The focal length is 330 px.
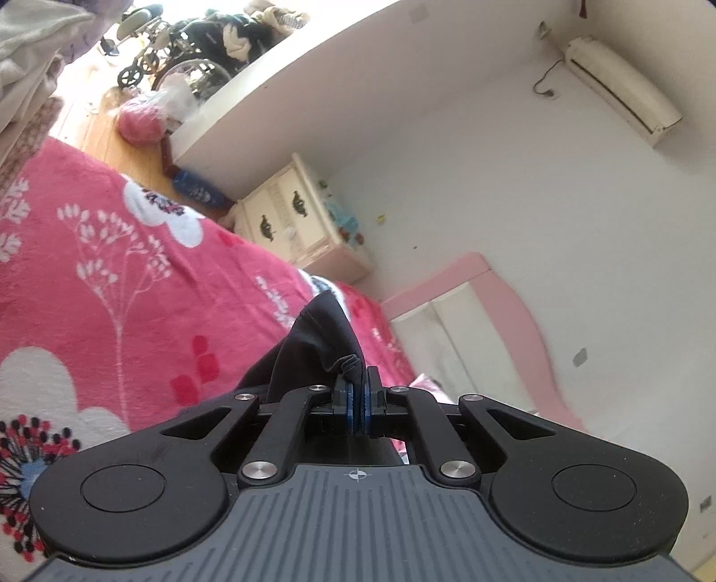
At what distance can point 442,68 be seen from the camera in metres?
1.349

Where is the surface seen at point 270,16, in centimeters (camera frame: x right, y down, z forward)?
(-42.8, -131.7, 113.5)

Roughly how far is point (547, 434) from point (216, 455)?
80mm

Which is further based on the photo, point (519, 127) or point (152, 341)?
point (519, 127)

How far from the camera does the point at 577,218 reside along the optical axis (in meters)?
1.214

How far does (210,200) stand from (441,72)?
1.297 metres

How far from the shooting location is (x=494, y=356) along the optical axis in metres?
1.190

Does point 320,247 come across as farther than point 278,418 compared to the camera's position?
Yes

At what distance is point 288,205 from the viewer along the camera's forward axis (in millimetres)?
1315

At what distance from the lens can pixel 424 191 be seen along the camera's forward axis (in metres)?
1.538

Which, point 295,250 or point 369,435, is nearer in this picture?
point 369,435

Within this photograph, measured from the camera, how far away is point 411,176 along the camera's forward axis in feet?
5.172

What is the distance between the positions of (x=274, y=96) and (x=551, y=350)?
1.518 m

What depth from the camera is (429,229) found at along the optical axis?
149.1cm

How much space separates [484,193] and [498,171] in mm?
138

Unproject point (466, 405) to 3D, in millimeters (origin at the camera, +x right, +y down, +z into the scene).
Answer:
(30, 32, 89)

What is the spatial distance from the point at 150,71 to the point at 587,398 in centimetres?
250.9

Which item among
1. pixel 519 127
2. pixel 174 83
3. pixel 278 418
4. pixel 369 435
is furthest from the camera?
pixel 519 127

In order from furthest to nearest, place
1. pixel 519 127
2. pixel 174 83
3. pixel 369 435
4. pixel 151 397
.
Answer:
pixel 519 127
pixel 174 83
pixel 151 397
pixel 369 435

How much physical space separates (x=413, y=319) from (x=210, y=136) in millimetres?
1158

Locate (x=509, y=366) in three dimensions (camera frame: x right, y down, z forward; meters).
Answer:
(0.564, 0.272, 1.160)

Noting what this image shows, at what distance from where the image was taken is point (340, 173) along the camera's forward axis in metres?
1.709

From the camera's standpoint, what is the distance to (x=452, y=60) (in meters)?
1.315
